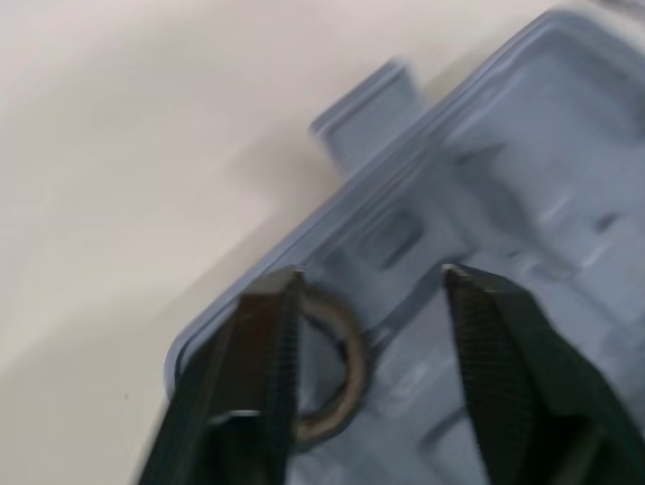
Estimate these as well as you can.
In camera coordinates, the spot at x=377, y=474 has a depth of 4.9 in.
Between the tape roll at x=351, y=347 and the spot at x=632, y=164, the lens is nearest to the tape roll at x=351, y=347.
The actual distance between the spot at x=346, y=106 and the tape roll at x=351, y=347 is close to 3.1 in.
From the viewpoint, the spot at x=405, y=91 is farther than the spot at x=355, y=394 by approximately 1.0 in.
